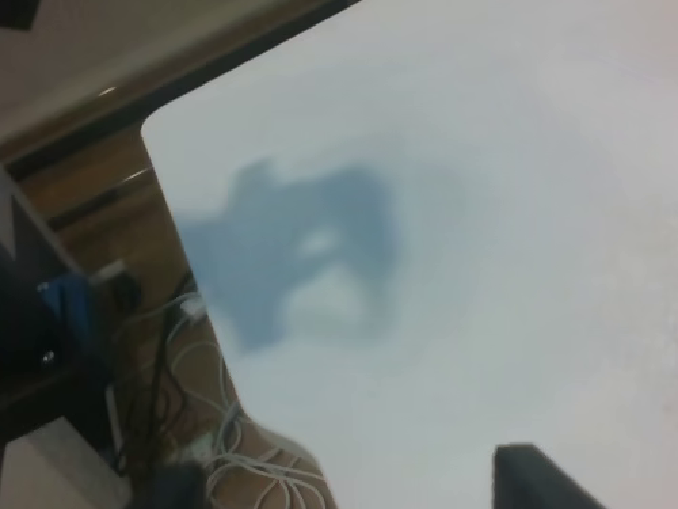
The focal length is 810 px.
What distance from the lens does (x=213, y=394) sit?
1.293m

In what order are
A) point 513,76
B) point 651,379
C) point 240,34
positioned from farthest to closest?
point 240,34, point 513,76, point 651,379

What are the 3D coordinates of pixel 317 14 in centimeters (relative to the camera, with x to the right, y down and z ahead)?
(-5.5, -61.3, 212.8)

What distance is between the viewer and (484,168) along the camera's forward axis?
1.743 ft

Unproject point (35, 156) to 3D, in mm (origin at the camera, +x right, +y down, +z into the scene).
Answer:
(-813, -261, 2193)

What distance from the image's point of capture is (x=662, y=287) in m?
0.413

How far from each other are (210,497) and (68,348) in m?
0.741

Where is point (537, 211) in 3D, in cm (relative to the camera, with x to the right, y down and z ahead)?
(11.6, -2.5, 48.5)

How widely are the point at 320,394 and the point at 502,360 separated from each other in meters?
0.094

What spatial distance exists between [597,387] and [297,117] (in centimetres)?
36.6

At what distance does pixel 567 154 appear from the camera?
51.6 cm

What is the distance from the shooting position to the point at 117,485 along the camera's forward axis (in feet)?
3.577

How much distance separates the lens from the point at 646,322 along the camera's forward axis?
0.399 meters

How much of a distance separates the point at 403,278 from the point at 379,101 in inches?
8.32

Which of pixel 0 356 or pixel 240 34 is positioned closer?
pixel 0 356

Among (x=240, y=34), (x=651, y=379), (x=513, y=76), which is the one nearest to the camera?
(x=651, y=379)

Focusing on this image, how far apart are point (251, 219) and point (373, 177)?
0.090 meters

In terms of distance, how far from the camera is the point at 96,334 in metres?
0.468

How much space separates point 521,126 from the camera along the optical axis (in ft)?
1.814

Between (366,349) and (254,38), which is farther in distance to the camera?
(254,38)

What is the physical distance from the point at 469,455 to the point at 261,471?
81.3cm

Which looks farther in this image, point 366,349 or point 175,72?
point 175,72

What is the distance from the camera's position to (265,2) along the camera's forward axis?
2.116 meters
